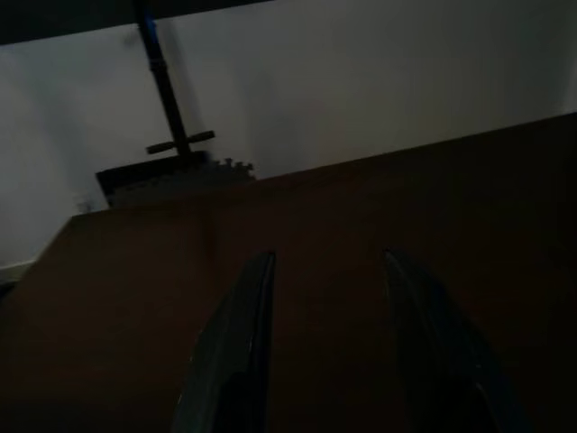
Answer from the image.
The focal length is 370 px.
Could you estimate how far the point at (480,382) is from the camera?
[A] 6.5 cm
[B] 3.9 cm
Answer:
A
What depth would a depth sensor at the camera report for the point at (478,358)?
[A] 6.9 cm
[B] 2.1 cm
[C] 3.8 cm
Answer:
A
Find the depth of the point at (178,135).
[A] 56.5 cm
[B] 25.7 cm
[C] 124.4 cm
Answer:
C
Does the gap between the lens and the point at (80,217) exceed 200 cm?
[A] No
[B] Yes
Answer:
A
